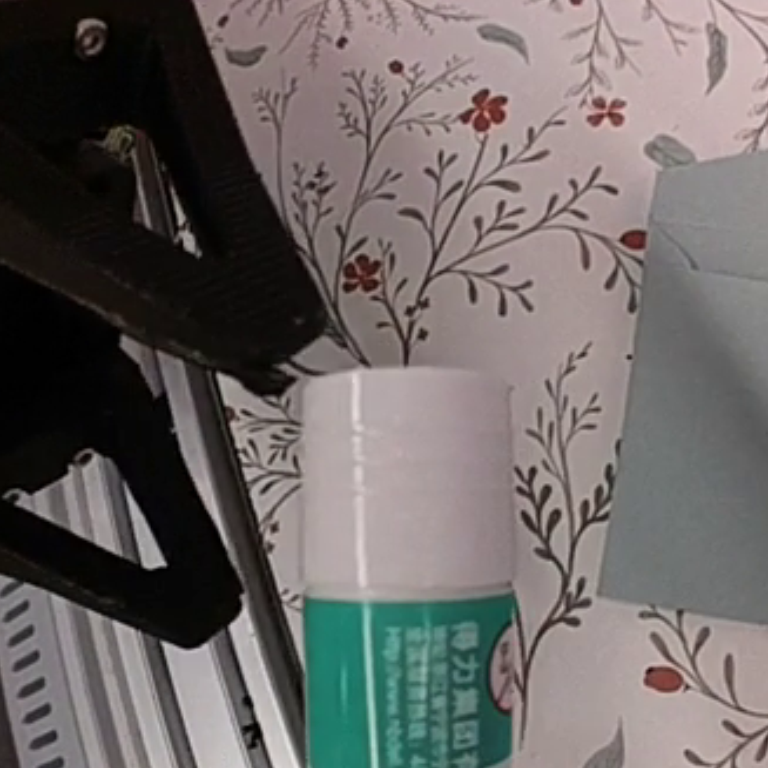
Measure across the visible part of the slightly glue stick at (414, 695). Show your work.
Physical size ≈ 2.1 cm
Edge pixels: (308, 695), (513, 695)
Size in pixels = 513 - 308 = 205 px
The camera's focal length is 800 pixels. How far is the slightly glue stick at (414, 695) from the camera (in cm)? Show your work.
Distance from the camera = focal length * physical size / size in pixels = 800 * 2.1 / 205 = 8.2 cm
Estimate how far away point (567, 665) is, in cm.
21.3
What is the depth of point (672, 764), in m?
0.194
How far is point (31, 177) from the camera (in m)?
0.089
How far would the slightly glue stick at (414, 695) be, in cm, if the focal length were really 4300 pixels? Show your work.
Distance from the camera = focal length * physical size / size in pixels = 4300 * 2.1 / 205 = 44.0 cm
